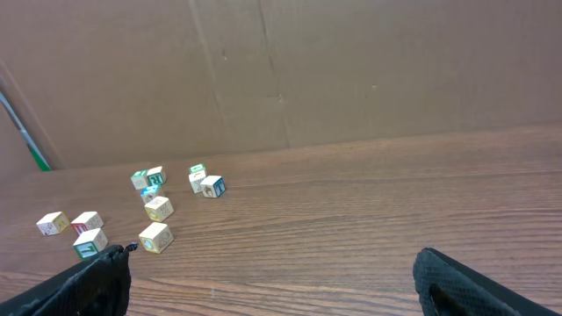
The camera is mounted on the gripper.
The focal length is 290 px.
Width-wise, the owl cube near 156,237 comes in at 4.3 cm.
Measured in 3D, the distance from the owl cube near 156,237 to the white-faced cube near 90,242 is 11.1 cm.
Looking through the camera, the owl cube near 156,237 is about 40.1 cm away.
